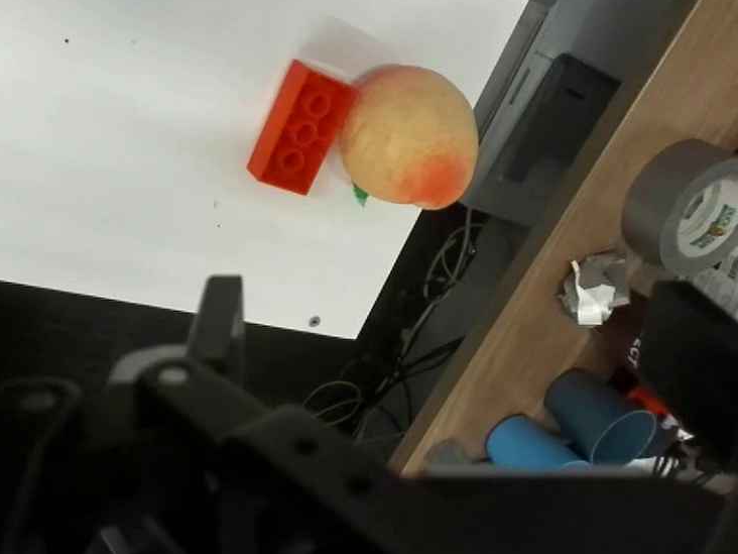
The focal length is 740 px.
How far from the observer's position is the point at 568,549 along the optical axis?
8.6 cm

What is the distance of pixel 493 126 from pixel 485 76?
750 millimetres

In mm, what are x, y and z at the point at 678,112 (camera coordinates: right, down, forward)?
(266, -143, 664)

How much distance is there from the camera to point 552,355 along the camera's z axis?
771 millimetres

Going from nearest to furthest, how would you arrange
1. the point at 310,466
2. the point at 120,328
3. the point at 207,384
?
the point at 310,466, the point at 207,384, the point at 120,328

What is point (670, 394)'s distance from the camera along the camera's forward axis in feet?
0.508

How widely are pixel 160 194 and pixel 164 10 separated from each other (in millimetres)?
96

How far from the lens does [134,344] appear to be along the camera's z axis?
1.348 m

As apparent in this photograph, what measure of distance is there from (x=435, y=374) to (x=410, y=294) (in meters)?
0.198

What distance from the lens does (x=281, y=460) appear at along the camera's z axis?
0.286 ft

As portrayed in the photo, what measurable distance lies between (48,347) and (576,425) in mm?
917

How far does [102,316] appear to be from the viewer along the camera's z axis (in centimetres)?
129.1

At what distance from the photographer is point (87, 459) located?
103 millimetres

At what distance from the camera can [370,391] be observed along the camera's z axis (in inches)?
69.33

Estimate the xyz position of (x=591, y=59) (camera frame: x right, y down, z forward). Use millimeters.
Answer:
(341, -338, 1173)

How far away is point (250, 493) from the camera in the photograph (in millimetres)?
91

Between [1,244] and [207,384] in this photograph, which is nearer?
[207,384]

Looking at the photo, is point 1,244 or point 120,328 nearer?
point 1,244

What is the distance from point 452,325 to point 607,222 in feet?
3.239

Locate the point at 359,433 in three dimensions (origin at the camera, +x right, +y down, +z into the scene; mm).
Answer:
(-26, 377, 1797)

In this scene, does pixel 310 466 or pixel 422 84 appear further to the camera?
pixel 422 84

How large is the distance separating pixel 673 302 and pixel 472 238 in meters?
1.520

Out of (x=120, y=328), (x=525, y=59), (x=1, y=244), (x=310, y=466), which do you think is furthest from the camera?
(x=120, y=328)
